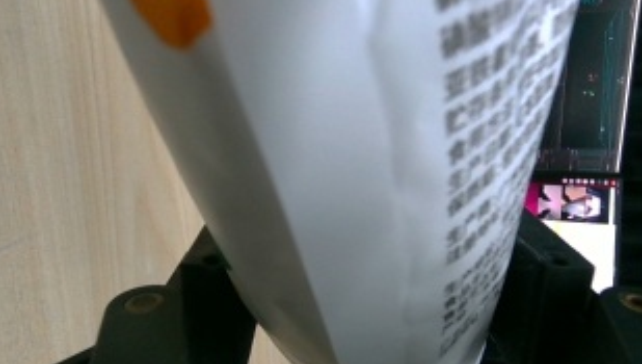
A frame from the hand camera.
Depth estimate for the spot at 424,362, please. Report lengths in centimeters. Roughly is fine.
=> 7 centimeters
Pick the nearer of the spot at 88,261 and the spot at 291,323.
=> the spot at 291,323
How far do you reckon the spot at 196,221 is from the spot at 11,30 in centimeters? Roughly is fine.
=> 13 centimeters
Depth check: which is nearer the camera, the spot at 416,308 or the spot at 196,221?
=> the spot at 416,308
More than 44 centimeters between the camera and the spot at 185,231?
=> no
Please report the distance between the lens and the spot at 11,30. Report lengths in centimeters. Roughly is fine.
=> 15 centimeters
